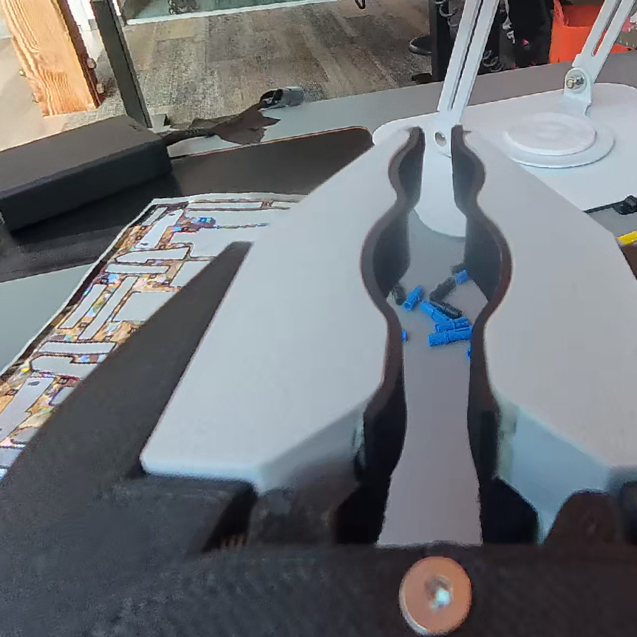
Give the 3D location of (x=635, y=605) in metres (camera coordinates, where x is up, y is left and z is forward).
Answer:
(-0.023, -0.027, 0.052)

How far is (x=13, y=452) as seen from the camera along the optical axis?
0.261 metres

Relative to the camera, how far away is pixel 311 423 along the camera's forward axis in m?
0.074

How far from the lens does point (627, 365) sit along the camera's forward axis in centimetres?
7.2

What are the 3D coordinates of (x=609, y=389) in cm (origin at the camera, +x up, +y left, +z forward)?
(-0.8, -3.6, 7.0)

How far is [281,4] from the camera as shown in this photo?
11.386 ft

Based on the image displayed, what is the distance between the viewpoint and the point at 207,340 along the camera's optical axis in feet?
0.281

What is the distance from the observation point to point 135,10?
142.17 inches

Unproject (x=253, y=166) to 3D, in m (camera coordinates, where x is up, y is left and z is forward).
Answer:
(0.109, 0.042, 0.418)

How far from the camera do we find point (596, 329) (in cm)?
7.7

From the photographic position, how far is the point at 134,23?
3442 mm

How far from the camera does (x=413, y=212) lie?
344 millimetres
